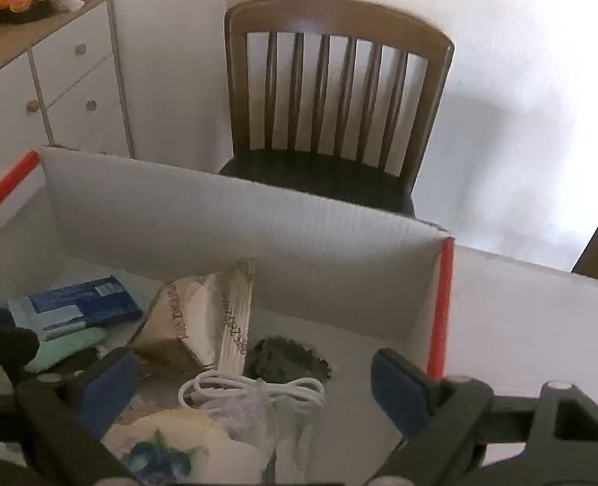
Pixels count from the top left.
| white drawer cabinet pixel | (x=67, y=83) |
